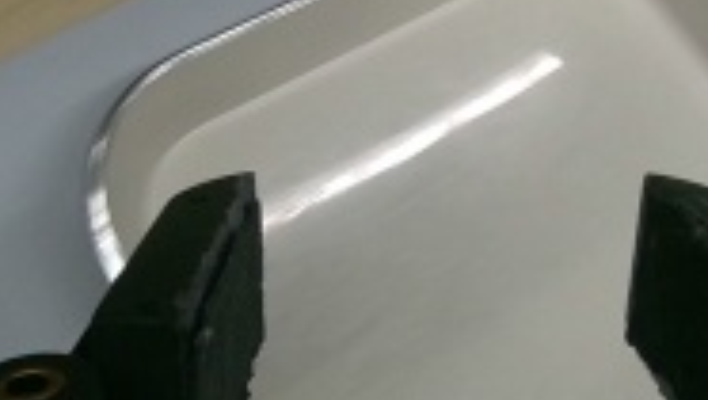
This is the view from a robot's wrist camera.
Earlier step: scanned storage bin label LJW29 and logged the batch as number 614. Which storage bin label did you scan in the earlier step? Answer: LJW29
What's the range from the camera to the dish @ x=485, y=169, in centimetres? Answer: Approx. 19.2 centimeters
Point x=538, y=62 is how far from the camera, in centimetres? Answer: Approx. 20.3 centimeters
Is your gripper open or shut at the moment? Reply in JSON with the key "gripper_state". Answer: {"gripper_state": "open"}
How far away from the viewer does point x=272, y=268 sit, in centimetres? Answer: Approx. 17.7 centimeters
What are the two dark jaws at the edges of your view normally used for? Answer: Gripping and holding objects
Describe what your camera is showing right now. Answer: Two dark gripper jaws are held apart over a shiny, pale tray-like container with rounded corners, resting on a grey-blue surface.
